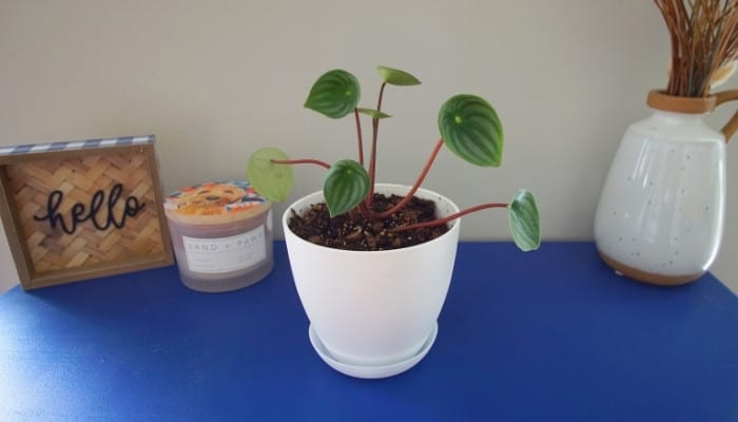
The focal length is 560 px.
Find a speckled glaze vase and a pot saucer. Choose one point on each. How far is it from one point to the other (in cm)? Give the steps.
Speckled glaze vase: at (666, 192), depth ≈ 58.0 cm
Pot saucer: at (371, 369), depth ≈ 48.7 cm
Gap in the image plane ≈ 34.2 cm
Depth gap = 58.0 - 48.7 = 9.3 cm
Straight-line distance = sqrt(gap in the image plane^2 + depth gap^2) = sqrt(34.2^2 + 9.3^2) = 35.4 cm
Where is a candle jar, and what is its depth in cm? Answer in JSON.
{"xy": [220, 235], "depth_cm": 58.5}
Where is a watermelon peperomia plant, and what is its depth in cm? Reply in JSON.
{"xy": [358, 180], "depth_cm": 41.0}
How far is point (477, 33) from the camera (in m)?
0.634
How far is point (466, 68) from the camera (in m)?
0.650
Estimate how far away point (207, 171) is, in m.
0.693
